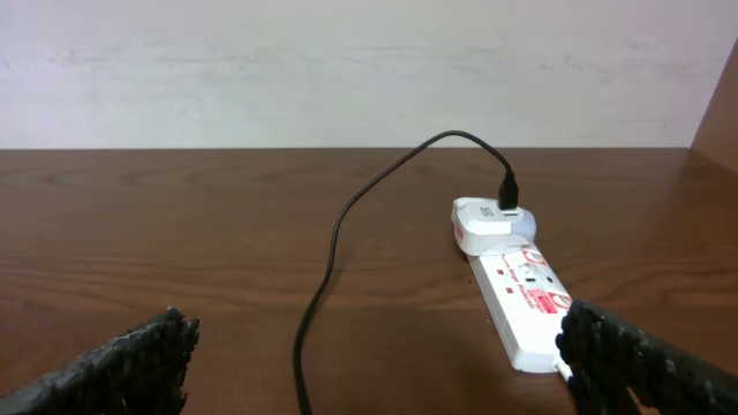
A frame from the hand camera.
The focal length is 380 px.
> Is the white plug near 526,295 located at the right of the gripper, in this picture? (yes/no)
yes
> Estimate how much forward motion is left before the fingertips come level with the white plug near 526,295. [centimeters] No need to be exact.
17
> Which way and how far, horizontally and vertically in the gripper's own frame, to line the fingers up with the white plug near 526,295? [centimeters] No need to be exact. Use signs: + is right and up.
[13, -12]
